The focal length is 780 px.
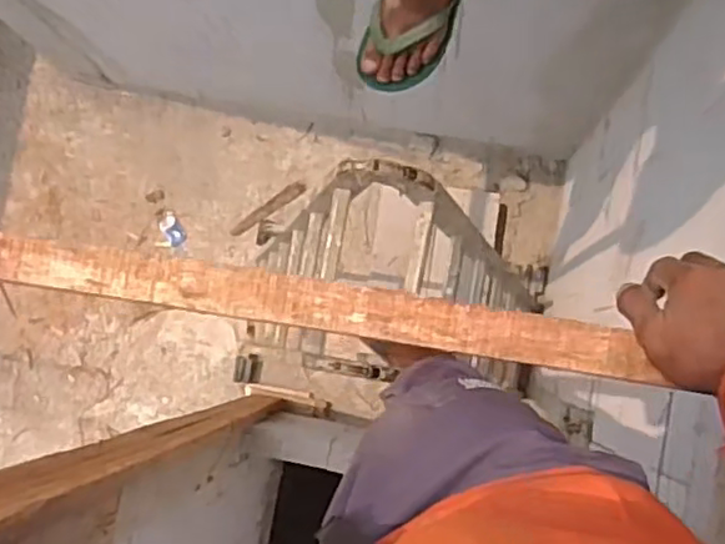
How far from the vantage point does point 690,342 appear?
51.2cm

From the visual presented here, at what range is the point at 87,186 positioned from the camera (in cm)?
271.1

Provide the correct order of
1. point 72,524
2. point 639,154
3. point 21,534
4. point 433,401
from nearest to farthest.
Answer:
point 433,401 < point 21,534 < point 72,524 < point 639,154

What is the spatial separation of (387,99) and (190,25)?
0.634 m

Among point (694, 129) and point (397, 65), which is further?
point (694, 129)

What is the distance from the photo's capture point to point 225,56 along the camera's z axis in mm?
2459

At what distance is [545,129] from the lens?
86.82 inches

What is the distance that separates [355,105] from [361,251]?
0.462 m

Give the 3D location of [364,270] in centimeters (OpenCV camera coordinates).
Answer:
(0.4, -0.4, 253.9)

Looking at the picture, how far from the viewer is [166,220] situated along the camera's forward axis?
2615 mm

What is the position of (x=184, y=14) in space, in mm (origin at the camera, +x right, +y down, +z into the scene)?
(-534, -763, 2334)

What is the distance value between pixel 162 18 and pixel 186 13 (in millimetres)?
76

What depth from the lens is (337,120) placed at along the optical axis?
101.12 inches

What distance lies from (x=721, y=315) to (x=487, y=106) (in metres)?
1.786

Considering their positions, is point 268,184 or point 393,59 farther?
point 268,184

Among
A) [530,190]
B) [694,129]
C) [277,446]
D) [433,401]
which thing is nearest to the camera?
[433,401]

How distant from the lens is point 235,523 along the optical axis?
78.31 inches

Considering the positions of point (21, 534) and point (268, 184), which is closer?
point (21, 534)

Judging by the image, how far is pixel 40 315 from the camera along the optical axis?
2.607 m

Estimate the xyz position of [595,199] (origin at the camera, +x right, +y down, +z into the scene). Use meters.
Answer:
(0.608, -0.189, 2.060)

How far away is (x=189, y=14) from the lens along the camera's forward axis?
7.656 ft

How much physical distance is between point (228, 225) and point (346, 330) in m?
2.074

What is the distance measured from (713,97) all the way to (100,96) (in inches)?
83.81
